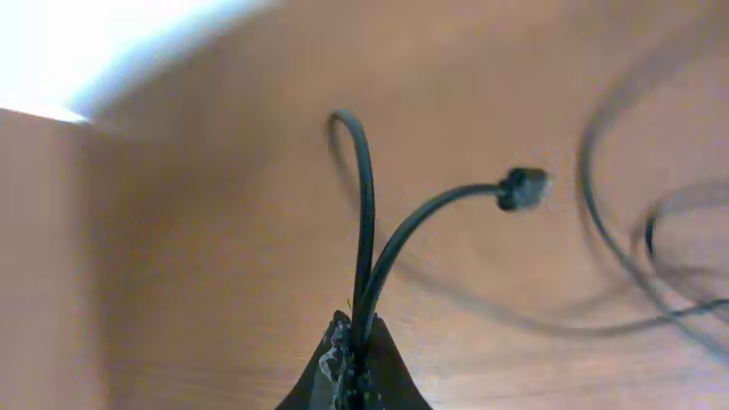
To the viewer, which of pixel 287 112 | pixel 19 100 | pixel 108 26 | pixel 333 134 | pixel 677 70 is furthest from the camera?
pixel 19 100

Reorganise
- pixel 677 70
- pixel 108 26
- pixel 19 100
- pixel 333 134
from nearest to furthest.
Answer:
pixel 677 70 → pixel 333 134 → pixel 108 26 → pixel 19 100

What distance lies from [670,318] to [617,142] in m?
0.112

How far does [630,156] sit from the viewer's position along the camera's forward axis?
0.232 m

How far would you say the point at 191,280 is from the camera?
39.9 centimetres

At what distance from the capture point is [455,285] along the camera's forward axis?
0.915 ft

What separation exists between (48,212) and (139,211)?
147 millimetres

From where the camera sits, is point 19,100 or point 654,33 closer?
point 654,33

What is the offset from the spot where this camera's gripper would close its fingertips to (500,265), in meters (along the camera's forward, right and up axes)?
(0.170, 0.098, -0.009)

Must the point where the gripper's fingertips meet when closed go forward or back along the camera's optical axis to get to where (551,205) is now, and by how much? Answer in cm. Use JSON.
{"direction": "forward", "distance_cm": 15.6}

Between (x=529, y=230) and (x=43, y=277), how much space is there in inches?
21.74

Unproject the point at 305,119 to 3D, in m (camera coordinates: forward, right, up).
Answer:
(0.338, -0.054, 0.079)

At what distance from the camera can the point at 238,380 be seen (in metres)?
0.370

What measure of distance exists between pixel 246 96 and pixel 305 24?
9.1 cm

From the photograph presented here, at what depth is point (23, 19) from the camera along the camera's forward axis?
1.196 ft

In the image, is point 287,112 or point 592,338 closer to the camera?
point 592,338

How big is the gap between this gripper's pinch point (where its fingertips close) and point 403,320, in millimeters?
211

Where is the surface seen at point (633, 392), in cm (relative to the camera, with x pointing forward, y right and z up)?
(23.1, 17.0, -11.8)

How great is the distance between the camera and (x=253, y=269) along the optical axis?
1.189 feet

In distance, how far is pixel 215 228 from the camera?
0.385 metres

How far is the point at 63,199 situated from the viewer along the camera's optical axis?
0.494 meters

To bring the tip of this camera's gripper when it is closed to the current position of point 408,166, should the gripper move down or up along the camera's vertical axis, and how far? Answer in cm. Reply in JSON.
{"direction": "up", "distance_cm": 6.5}

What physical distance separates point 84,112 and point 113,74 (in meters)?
0.074

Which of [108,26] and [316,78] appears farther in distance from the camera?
[108,26]

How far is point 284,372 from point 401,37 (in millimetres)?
316

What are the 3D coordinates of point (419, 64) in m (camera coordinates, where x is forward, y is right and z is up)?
(0.292, 0.043, 0.112)

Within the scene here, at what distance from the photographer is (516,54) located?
0.858ft
